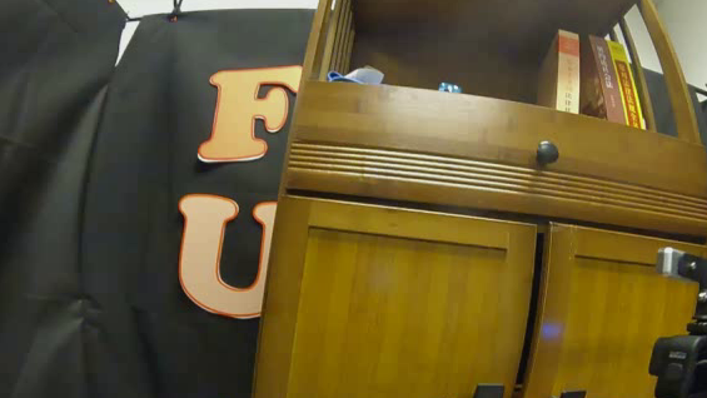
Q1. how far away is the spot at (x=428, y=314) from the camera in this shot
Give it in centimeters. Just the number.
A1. 38.9

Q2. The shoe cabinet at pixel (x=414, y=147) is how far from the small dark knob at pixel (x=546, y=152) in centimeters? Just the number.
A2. 14.6

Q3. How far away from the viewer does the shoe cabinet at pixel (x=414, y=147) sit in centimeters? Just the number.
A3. 42.7

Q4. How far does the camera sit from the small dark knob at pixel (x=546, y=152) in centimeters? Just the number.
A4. 40.0

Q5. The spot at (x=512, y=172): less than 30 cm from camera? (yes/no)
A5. no

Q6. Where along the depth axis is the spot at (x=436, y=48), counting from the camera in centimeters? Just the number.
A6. 87.3

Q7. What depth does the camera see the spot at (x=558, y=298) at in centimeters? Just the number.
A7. 38.2

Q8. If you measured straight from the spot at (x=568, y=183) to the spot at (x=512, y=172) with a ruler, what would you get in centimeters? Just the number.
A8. 7.1

